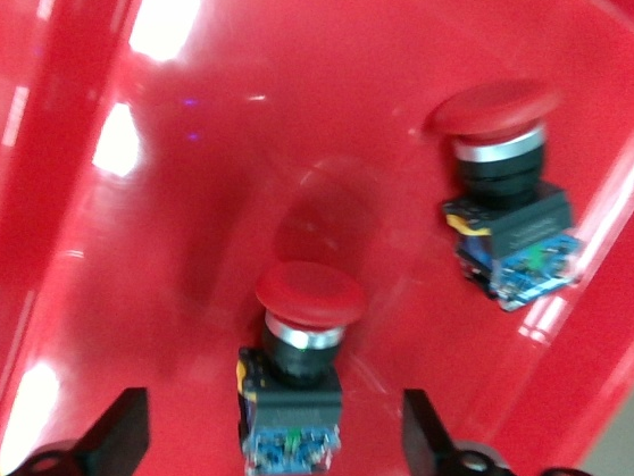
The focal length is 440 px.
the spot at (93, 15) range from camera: 120 mm.
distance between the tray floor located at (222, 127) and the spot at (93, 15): 48 mm.
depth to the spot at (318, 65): 148 mm.
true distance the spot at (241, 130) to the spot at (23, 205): 70 mm.
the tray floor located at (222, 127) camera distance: 147 mm.
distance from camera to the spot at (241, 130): 149 mm.
